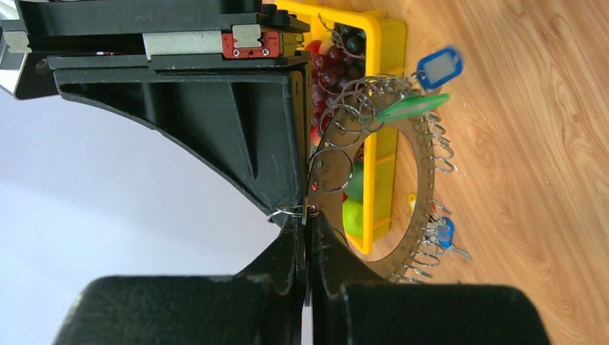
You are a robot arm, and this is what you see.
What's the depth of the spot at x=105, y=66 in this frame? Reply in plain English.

It's roughly 4.7 in from the lens.

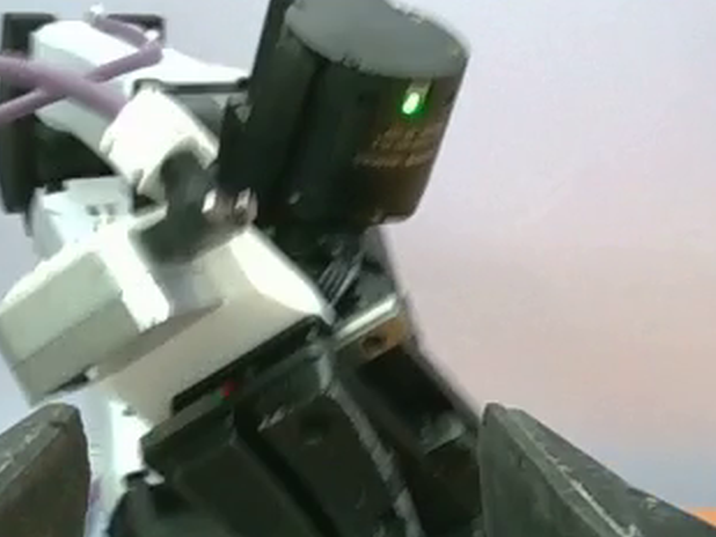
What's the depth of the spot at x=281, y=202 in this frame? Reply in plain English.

It's roughly 12.2 in from the lens.

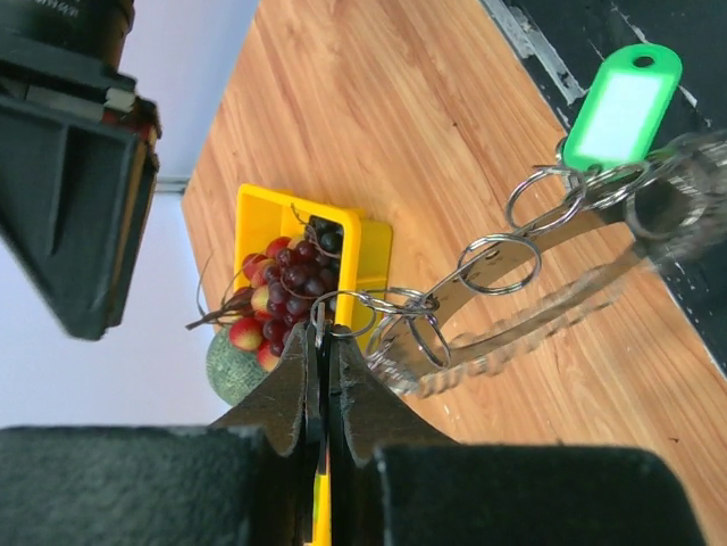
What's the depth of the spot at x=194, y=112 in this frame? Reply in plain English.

It's roughly 34.1 in from the lens.

